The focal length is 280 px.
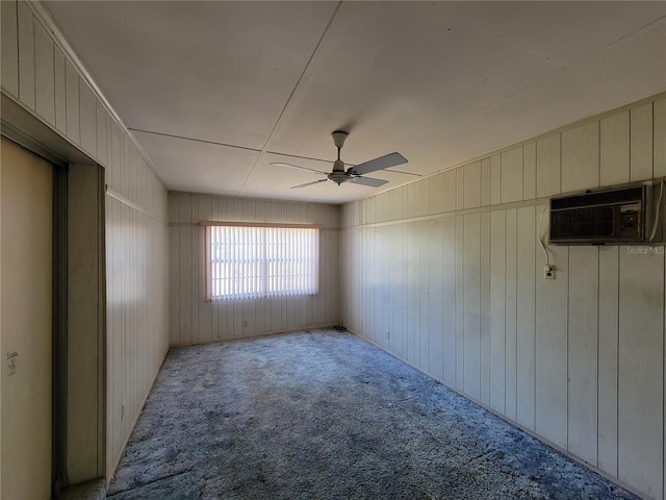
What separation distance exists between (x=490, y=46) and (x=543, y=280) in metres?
1.91

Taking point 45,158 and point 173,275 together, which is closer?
point 45,158

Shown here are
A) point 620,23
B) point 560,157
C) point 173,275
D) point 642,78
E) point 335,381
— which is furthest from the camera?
point 173,275

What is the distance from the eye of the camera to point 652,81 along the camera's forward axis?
5.20ft

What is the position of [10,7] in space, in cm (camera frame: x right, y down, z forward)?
(-116, -87, 102)

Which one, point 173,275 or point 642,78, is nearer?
point 642,78

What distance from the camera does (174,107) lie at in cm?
189

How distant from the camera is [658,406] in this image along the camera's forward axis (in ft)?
5.77

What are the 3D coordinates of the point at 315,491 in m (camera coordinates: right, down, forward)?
(-0.11, 1.59, 1.88)

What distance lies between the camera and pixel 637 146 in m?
1.85

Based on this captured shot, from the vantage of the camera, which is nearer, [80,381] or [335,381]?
[80,381]

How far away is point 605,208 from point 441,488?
2.20 m

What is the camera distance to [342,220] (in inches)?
231

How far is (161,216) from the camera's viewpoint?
409cm

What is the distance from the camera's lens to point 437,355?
3.49 m

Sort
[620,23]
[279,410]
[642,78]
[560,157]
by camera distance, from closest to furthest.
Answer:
[620,23]
[642,78]
[560,157]
[279,410]

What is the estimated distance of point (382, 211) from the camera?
4.58m

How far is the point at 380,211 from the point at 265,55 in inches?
136

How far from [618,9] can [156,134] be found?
113 inches

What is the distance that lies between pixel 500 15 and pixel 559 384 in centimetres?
258

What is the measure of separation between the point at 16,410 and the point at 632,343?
140 inches

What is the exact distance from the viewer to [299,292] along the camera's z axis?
5637mm

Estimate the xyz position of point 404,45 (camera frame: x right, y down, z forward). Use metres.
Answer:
(0.33, -0.94, 1.30)
